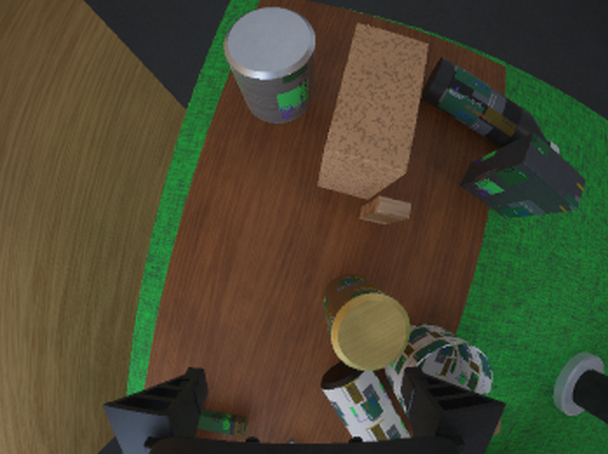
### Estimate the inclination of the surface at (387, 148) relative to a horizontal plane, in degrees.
0

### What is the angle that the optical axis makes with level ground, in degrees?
87

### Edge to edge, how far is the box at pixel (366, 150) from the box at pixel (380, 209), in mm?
9

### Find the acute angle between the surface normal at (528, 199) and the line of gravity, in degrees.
90

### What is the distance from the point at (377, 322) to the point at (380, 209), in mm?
91

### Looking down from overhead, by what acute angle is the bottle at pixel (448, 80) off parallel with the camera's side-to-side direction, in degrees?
26

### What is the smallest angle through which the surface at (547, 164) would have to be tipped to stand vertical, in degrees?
90

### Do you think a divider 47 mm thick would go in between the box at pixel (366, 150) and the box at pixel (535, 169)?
yes

